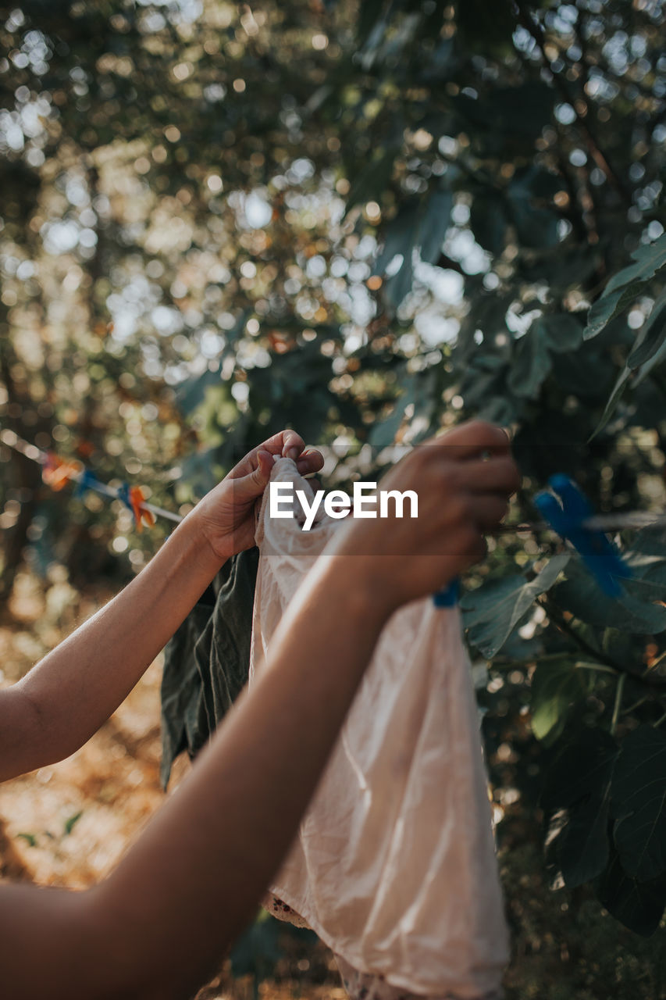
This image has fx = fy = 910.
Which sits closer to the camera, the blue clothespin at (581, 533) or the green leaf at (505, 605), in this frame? The blue clothespin
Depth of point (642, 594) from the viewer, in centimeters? 66.1 centimeters
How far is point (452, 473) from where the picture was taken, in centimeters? 43.6 centimeters
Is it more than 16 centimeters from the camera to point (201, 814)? Yep
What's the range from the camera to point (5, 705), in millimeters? 590 millimeters
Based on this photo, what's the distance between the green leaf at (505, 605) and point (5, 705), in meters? 0.355 meters
